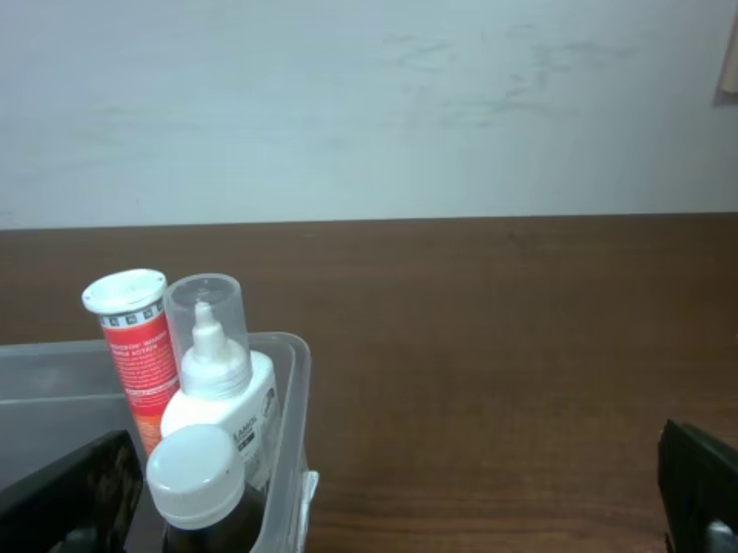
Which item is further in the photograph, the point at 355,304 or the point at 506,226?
the point at 506,226

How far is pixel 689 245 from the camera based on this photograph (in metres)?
0.52

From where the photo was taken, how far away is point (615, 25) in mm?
504

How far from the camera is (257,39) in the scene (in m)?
0.54

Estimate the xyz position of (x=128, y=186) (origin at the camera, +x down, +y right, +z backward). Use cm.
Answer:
(-11.2, -30.0, -62.5)

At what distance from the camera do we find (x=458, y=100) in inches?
21.93

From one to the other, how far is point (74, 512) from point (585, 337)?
391mm

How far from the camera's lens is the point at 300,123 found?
1.899 ft

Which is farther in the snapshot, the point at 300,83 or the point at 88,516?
the point at 300,83

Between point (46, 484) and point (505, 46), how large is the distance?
0.57 meters

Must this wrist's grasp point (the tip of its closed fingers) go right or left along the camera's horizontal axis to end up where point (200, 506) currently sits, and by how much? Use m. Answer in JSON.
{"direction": "left", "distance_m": 0.055}

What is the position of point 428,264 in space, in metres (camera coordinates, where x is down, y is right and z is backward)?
(-0.012, 0.062, -0.519)

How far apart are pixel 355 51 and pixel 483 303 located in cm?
30.8

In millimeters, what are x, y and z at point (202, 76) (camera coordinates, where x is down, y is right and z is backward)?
(-225, -186, -559)

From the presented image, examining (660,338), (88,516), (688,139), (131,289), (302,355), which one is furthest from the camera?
(688,139)

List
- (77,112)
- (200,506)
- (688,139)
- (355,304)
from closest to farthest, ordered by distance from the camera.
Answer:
(200,506) < (355,304) < (688,139) < (77,112)

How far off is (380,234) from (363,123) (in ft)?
0.42

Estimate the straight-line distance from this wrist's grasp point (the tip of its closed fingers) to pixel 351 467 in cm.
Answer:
22.2

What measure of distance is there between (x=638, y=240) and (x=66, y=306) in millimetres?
597

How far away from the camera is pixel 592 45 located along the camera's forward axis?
1.691 ft

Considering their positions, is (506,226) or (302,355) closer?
(302,355)

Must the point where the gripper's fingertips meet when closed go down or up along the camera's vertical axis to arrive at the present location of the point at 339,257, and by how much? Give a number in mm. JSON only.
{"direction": "up", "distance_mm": 55}

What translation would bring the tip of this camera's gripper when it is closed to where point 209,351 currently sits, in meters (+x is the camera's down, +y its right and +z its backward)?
(-0.005, -0.065, -0.106)

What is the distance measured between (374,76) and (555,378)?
37.7 cm

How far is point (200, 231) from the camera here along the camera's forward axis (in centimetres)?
62.8

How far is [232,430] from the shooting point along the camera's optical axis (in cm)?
20.9

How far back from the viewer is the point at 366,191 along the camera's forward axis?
0.61 meters
